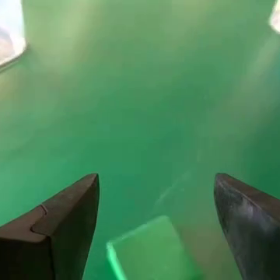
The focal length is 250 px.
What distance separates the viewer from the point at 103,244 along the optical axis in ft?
0.434

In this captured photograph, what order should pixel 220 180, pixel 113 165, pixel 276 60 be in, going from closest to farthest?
1. pixel 220 180
2. pixel 113 165
3. pixel 276 60

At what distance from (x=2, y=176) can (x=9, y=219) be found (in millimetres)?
28

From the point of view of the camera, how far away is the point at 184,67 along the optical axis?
23.0cm

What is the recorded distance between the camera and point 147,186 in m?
0.155

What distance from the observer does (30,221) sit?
2.49 inches

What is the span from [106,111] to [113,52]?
0.075 meters

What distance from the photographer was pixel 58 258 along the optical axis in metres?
0.062

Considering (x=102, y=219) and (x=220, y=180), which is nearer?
(x=220, y=180)

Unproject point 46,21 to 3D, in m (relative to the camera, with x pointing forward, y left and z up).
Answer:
(0.254, 0.095, 0.120)

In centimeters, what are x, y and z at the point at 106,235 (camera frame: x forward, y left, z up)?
(13.5, 1.8, -5.2)

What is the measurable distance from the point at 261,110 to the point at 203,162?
0.252 feet

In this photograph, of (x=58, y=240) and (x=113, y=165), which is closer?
(x=58, y=240)

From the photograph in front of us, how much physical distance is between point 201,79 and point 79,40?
0.122 m

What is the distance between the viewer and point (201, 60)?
23.8cm

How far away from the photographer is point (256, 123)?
0.644 feet

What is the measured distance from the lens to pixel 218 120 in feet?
0.636
